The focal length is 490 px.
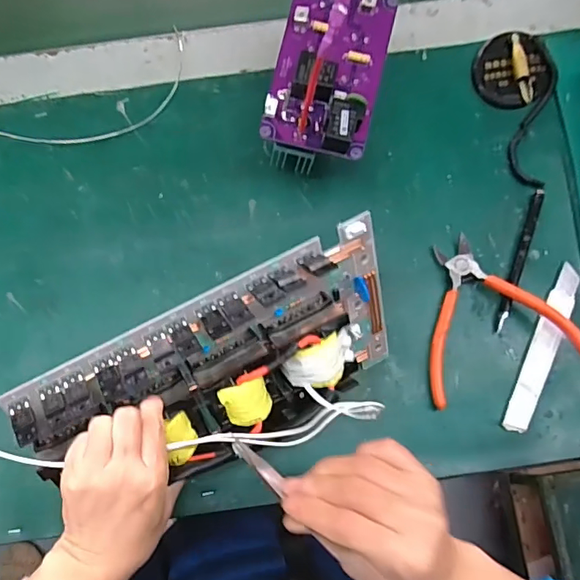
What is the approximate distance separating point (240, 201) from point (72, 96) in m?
0.185

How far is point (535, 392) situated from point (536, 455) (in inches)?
2.13

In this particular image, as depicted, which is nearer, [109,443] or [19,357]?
[109,443]

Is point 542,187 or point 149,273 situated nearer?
point 149,273

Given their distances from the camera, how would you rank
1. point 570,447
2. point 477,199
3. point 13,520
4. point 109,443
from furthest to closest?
1. point 477,199
2. point 570,447
3. point 13,520
4. point 109,443

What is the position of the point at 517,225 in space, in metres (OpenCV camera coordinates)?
(0.200, -0.052, 0.500)

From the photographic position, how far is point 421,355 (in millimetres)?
453

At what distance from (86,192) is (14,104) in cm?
11.0

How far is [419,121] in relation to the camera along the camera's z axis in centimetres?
51.8

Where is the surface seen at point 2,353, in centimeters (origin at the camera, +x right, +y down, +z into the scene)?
(-25.0, 5.4, 38.9)

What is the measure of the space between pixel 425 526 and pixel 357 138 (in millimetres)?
300

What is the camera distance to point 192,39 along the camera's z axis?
1.643ft

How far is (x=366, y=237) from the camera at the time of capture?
38.5 centimetres

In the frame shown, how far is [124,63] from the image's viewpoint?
0.486m

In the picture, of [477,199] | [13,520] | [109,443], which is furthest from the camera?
[477,199]

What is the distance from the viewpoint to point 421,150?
0.510 m

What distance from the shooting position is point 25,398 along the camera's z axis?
0.300m

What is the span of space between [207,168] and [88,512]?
0.322m

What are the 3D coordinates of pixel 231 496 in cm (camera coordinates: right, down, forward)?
(-5.0, 17.8, 39.2)

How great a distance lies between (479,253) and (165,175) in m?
0.294

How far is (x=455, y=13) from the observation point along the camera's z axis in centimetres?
54.7

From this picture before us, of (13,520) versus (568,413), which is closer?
(13,520)

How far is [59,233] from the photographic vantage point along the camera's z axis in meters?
0.430
